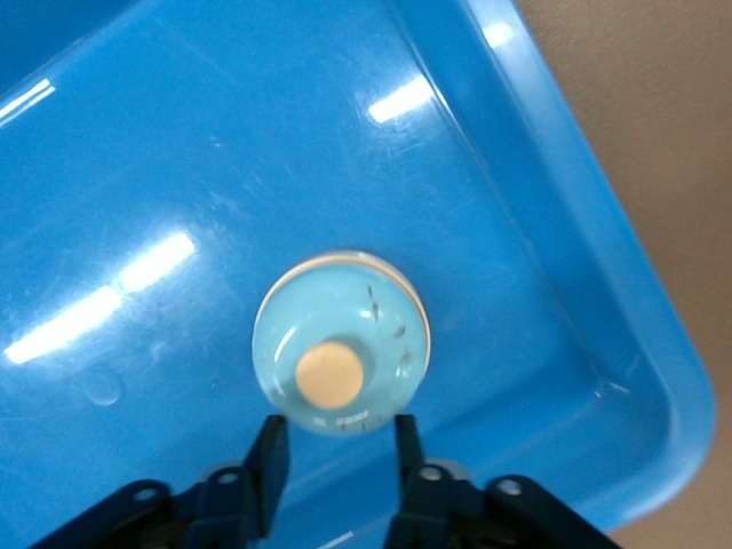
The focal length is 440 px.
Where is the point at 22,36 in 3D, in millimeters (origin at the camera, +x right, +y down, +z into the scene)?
(-115, -80, 146)

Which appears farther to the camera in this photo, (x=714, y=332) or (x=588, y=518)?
(x=714, y=332)

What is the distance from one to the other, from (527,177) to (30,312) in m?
0.20

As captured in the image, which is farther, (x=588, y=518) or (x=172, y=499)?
(x=588, y=518)

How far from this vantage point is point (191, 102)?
0.16m

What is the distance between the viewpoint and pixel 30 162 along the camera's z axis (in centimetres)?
16.5

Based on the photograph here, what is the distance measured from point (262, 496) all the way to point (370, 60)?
0.14 metres

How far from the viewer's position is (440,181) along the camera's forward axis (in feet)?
0.53

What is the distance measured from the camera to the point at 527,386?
0.17 m

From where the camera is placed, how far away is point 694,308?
0.17m

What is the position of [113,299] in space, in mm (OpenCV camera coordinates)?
(-100, 9, 173)

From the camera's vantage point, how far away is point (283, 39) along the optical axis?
0.15m

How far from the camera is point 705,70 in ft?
0.51

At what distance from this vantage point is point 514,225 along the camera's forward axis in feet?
0.53

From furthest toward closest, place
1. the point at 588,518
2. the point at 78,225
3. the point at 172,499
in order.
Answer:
the point at 78,225 → the point at 588,518 → the point at 172,499

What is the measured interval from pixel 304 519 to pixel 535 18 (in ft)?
0.71

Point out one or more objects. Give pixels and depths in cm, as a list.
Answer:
- tan knob (341, 359): 13.5 cm
- tray (549, 228): 14.6 cm

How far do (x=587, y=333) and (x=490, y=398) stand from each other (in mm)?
45
